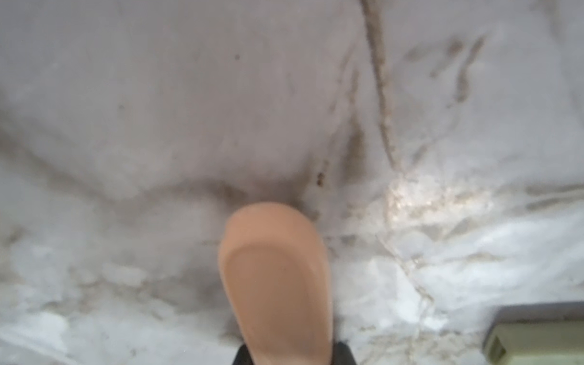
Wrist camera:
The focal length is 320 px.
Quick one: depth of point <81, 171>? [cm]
7.1 centimeters

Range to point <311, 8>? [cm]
5.4 centimeters

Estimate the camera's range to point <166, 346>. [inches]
4.0 inches

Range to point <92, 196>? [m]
0.074 meters

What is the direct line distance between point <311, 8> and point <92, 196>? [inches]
2.4 inches

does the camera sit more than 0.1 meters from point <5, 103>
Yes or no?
No

